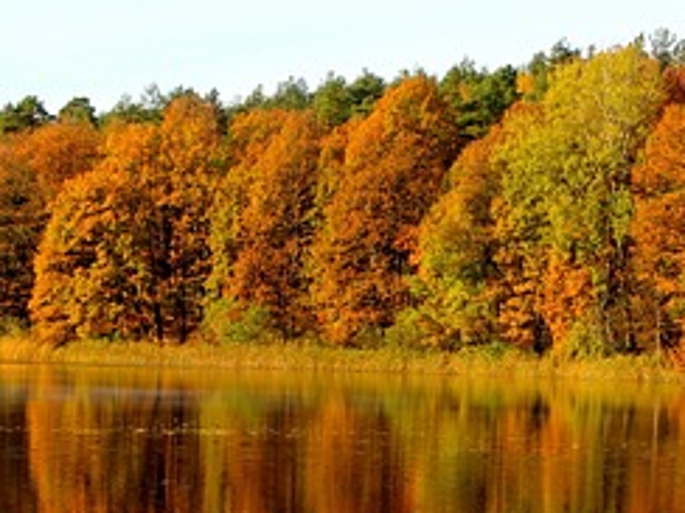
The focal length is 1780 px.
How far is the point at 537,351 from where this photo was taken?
76.1m

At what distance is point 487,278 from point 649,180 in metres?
8.68

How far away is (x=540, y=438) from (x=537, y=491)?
36.4 feet

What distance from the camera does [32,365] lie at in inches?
3114

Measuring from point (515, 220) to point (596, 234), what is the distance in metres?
3.62

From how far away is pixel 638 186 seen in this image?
72494mm

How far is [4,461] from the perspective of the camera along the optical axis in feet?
105

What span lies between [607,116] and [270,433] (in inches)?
1530

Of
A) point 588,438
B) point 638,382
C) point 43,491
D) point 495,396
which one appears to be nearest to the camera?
point 43,491

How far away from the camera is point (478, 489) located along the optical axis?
28.9 m

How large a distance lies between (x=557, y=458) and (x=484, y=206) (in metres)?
43.5

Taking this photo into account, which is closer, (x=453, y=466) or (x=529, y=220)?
(x=453, y=466)

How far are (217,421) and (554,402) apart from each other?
14873 mm

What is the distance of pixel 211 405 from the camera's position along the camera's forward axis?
167 feet

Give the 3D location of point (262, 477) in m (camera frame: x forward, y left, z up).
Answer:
(29.81, 1.34, -3.72)

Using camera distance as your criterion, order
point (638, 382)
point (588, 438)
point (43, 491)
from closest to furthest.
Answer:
point (43, 491), point (588, 438), point (638, 382)

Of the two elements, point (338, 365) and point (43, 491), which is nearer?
point (43, 491)

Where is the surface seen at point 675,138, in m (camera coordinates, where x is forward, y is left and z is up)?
(70.81, -13.21, 4.68)

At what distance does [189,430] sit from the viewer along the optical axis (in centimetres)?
4040

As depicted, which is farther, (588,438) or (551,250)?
(551,250)

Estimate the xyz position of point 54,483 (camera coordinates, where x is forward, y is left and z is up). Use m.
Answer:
(28.74, 4.65, -3.67)

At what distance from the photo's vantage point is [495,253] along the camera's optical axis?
248ft

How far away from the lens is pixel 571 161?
74.6 metres
